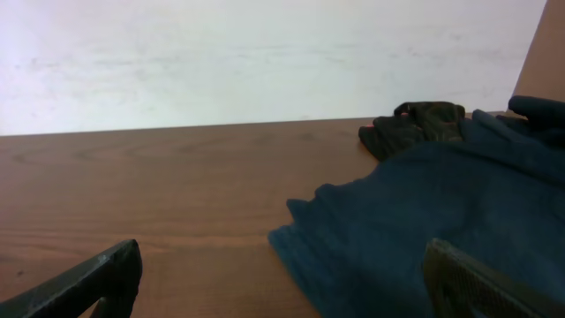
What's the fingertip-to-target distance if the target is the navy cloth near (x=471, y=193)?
12.5 in
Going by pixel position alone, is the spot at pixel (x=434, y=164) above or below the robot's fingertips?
above
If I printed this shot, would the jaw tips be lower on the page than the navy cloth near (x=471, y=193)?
yes
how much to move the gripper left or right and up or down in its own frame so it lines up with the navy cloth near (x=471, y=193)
right: 8.6 in, then down: 4.0 in
